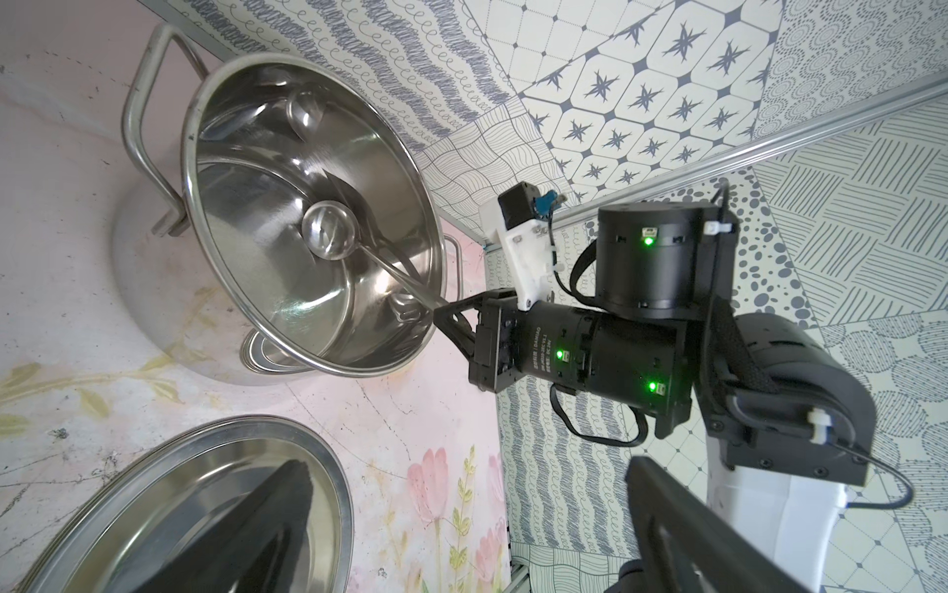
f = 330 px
The move that takes the tool tip to the steel lid @ (179, 488), in its own frame, is 9.5 in to the left, 7.0 in down and 4.6 in forward.
The spoon @ (331, 229) lies at roughly 18.5 in from the camera.
From the hand's current position, the spoon @ (331, 229) is to the left.
